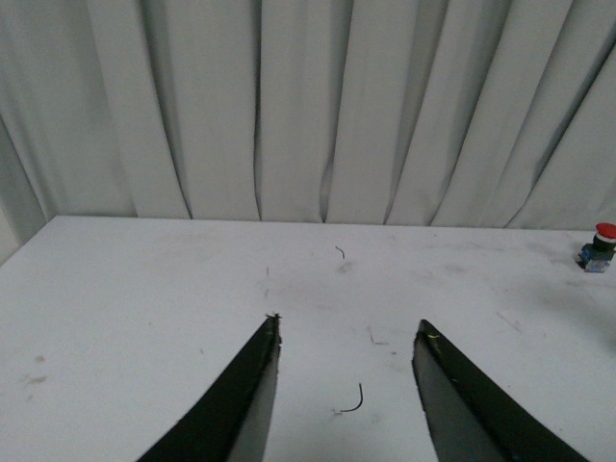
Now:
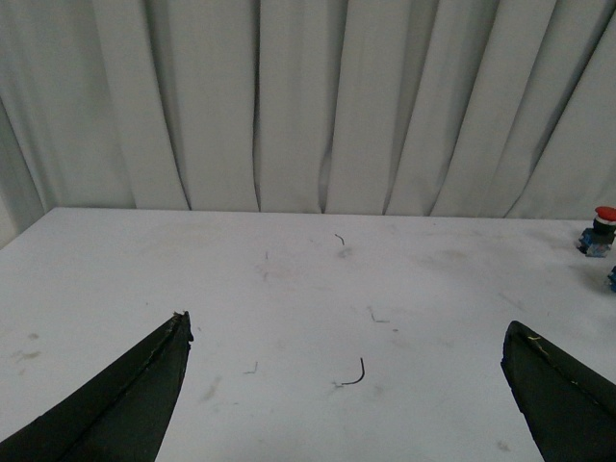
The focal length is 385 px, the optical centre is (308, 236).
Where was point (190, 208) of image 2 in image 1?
[191, 217]
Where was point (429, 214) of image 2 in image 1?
[430, 224]
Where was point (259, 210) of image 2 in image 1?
[260, 219]
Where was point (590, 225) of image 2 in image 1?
[590, 240]
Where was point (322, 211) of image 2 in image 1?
[323, 220]
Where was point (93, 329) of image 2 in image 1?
[98, 351]
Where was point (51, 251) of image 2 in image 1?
[54, 264]
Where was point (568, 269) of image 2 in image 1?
[566, 285]
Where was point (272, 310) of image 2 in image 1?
hidden
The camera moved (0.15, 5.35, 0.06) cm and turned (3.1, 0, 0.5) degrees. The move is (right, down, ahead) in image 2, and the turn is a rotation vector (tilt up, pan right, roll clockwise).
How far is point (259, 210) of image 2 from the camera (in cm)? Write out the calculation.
In image 1: (260, 219)
Lens distortion: small
With the camera's turn undone = (260, 219) rotated by (-3.1, 0, -0.5) degrees = (260, 240)
Disparity in y = 240 - 210 = 30 px
Pixels from centre = 240 - 236 = 4 px
Depth = (focal length * move down - pixels from centre * move ahead) / disparity = (385 * 5.35 - 4 * 0.06) / 30 = (2059.75 - 0.24) / 30 = 2059.51 / 30 = 68.7 cm
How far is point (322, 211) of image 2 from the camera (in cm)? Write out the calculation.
In image 1: (323, 220)
Lens distortion: small
With the camera's turn undone = (323, 220) rotated by (-3.1, 0, -0.5) degrees = (323, 241)
Disparity in y = 241 - 211 = 30 px
Pixels from centre = 241 - 236 = 5 px
Depth = (focal length * move down - pixels from centre * move ahead) / disparity = (385 * 5.35 - 5 * 0.06) / 30 = (2059.75 - 0.3) / 30 = 2059.45 / 30 = 68.6 cm
